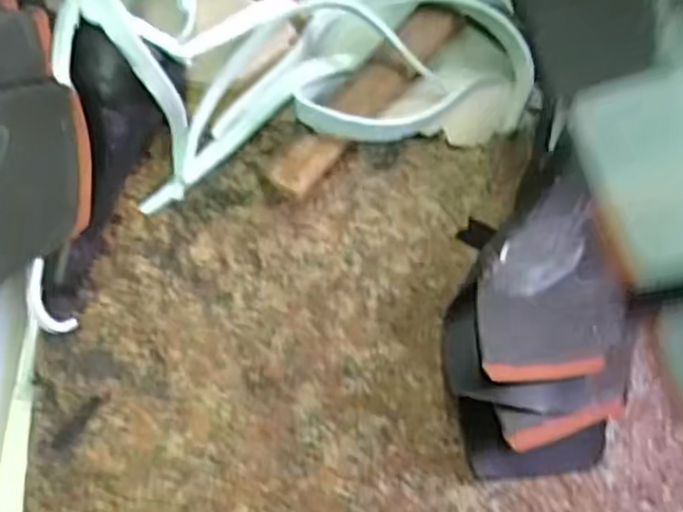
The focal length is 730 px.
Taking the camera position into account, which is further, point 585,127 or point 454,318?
point 454,318

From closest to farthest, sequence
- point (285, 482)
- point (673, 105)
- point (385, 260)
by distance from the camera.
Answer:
point (673, 105) < point (285, 482) < point (385, 260)

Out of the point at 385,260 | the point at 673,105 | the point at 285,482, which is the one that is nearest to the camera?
the point at 673,105

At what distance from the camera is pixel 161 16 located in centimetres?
39.9

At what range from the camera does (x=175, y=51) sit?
353 mm

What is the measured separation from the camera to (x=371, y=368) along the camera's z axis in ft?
1.168

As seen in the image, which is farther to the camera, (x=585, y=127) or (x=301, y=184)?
(x=301, y=184)

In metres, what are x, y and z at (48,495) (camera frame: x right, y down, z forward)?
(-0.134, 0.110, 0.324)

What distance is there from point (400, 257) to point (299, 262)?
5.2 cm

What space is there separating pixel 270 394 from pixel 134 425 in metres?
0.066

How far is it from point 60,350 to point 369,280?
0.517 feet

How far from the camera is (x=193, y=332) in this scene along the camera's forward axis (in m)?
0.357

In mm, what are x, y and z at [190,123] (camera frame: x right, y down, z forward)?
(-80, -70, 383)

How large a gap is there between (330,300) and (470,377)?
78 millimetres

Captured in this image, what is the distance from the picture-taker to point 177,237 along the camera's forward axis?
1.230ft

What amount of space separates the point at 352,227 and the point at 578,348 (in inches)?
4.90

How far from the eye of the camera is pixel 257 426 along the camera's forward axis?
34.0 cm

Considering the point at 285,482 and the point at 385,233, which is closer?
the point at 285,482

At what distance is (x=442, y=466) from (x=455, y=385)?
0.038m

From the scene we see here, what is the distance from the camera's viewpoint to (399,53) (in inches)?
16.25

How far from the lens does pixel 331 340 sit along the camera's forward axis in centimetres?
35.8

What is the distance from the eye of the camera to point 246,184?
0.389 meters

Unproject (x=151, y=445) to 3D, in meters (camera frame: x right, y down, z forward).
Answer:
(-0.089, 0.089, 0.336)
